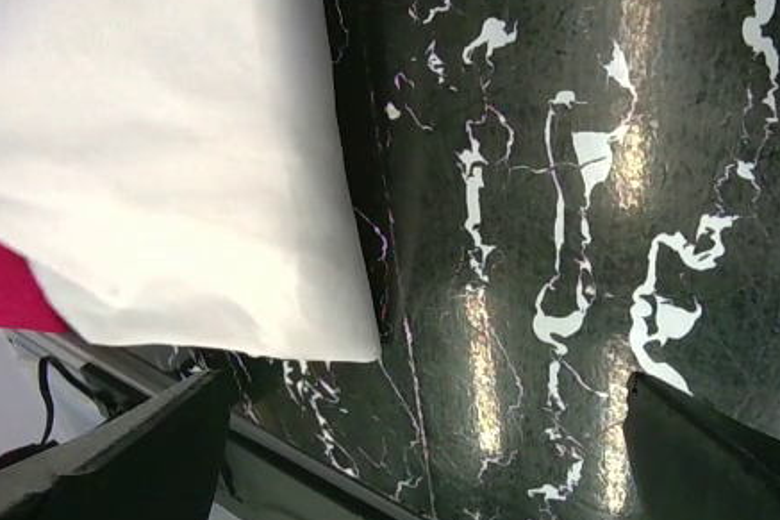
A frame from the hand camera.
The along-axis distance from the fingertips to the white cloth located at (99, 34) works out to five inches.
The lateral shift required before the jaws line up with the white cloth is four inches to the left.
